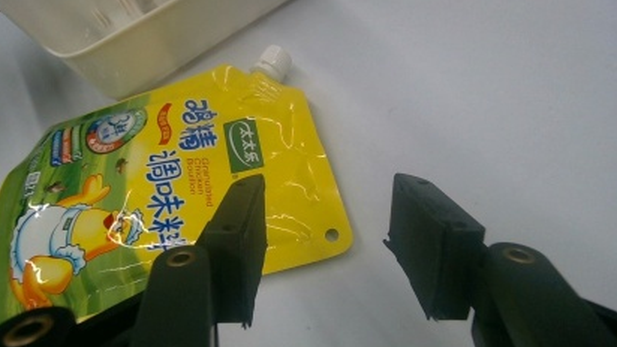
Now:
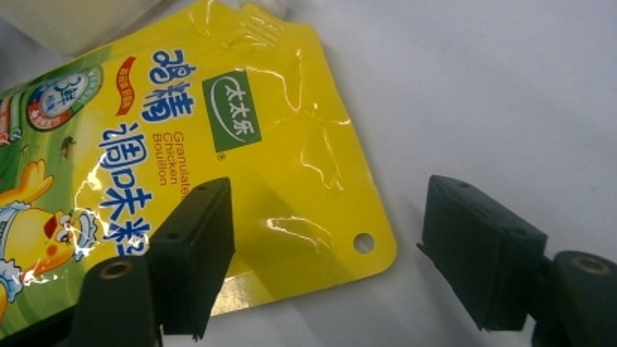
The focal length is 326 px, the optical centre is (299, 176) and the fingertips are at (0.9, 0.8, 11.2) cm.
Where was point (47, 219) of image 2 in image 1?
[105, 215]
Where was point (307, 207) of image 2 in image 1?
[294, 211]
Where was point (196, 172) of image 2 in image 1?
[217, 186]
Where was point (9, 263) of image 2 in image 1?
[75, 247]
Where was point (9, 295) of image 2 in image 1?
[75, 270]
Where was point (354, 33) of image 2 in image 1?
[330, 95]
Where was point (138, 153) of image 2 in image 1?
[175, 171]
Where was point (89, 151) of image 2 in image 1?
[138, 169]
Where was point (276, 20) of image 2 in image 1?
[276, 83]
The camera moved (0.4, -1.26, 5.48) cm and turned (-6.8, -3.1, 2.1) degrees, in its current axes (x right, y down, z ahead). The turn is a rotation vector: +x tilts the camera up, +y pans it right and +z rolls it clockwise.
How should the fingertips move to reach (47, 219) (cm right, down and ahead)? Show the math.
Same point in image 1: (105, 215)
Lens distortion: small
Without the rotation = (105, 215) rotated by (6.8, 3.1, -2.1) degrees = (130, 182)
Shift in x = 130 - 47 = 83 px
Pixels from centre = 130 - 299 = -169 px
Depth = (focal length * move right - pixels from centre * move ahead) / shift = (326 * 0.4 - (-169) * 5.48) / 83 = (130.4 - (-926.12)) / 83 = 1056.52 / 83 = 12.7 cm
Right of the camera = (x - centre x) * depth / focal length = (47 - 299) * 12.7 / 326 = -9.8 cm
Down from the camera = (y - centre y) * depth / focal length = (219 - 176) * 12.7 / 326 = 1.7 cm
From the fingertips = (right, down, depth) - fingertips = (-9.8, 1.7, 12.7) - (0.9, 0.8, 11.2) = (-10.7, 0.9, 1.5) cm
Is that point where the fingertips would close? no
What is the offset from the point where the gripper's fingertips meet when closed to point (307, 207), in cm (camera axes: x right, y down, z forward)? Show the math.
Same point in image 1: (294, 211)
Lens distortion: small
Without the rotation = (294, 211) rotated by (6.8, 3.1, -2.1) degrees = (312, 172)
Shift in y = 172 - 207 = -35 px
Pixels from centre = 172 - 176 = -4 px
Depth = (focal length * move down - pixels from centre * move ahead) / shift = (326 * (-1.26) - (-4) * 5.48) / (-35) = (-410.76 - (-21.92)) / (-35) = -388.84 / (-35) = 11.1 cm
Right of the camera = (x - centre x) * depth / focal length = (307 - 299) * 11.1 / 326 = 0.3 cm
Down from the camera = (y - centre y) * depth / focal length = (207 - 176) * 11.1 / 326 = 1.1 cm
From the fingertips = (right, down, depth) - fingertips = (0.3, 1.1, 11.1) - (0.9, 0.8, 11.2) = (-0.6, 0.3, -0.1) cm
Is that point where the fingertips would close? yes
